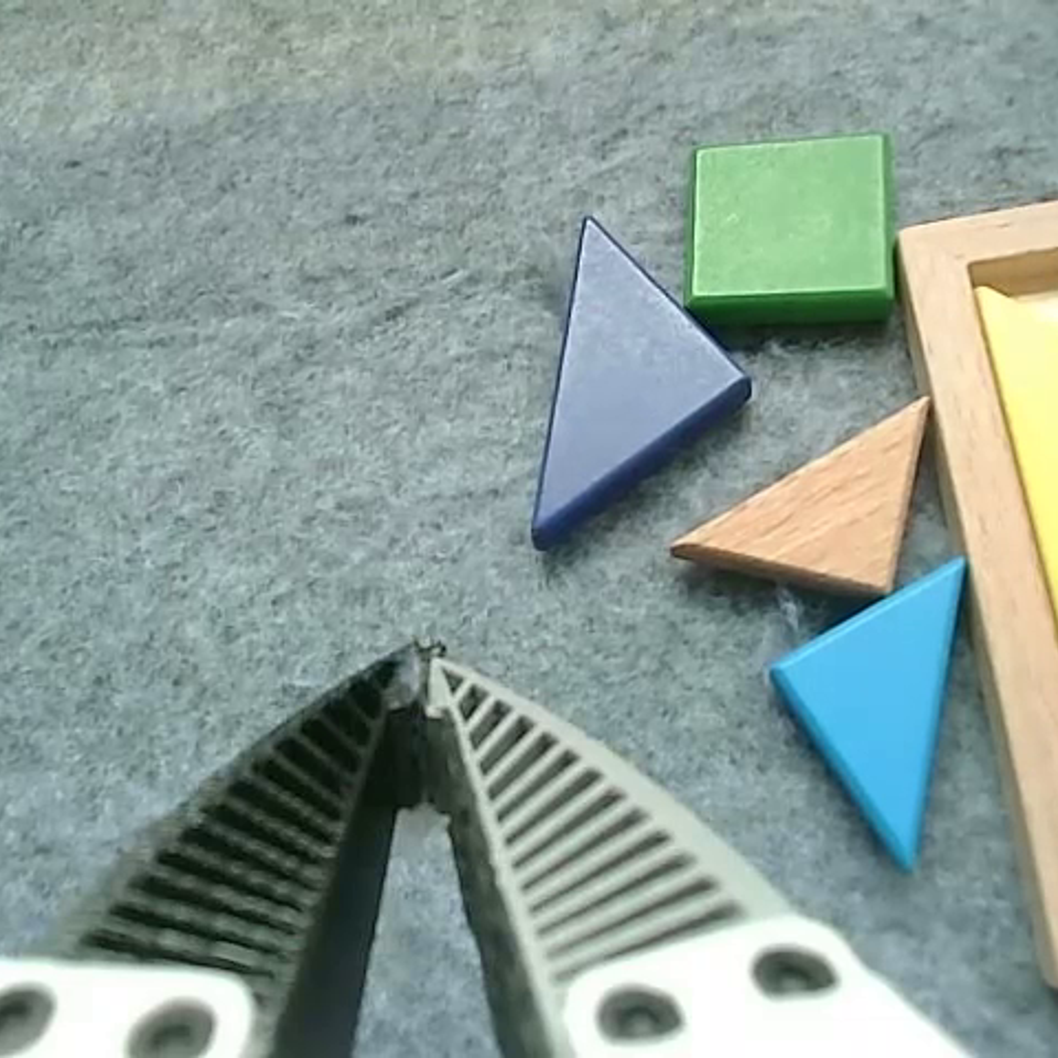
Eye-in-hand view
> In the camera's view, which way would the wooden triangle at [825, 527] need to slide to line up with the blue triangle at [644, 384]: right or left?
Left
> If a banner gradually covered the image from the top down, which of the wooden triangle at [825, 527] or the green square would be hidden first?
The green square
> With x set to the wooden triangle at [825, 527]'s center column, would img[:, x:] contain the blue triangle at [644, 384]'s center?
No
